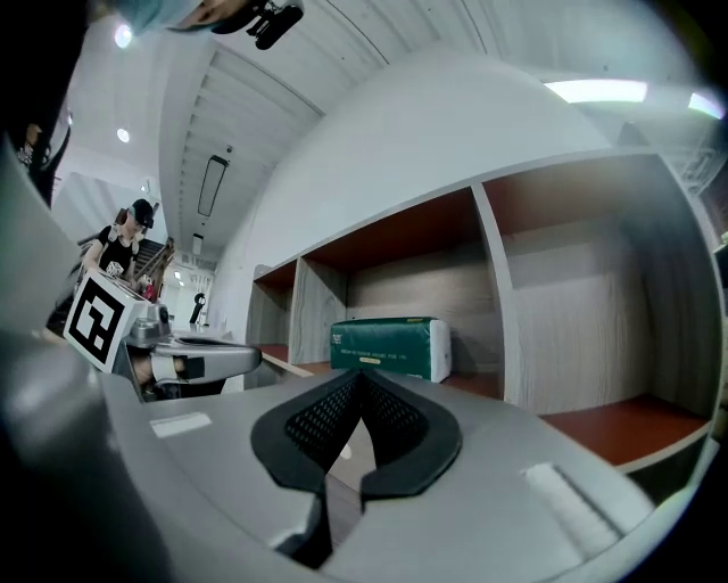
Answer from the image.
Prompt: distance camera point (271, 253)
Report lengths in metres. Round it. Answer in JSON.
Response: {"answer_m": 0.84}

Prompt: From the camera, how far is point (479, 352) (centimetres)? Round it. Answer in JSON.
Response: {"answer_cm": 21}

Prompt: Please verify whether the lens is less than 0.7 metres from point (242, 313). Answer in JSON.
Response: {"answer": false}

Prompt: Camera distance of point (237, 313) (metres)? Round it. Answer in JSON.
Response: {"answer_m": 1.08}

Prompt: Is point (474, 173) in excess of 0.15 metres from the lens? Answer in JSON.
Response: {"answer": true}

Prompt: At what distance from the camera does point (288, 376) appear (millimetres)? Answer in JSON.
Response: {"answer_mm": 491}

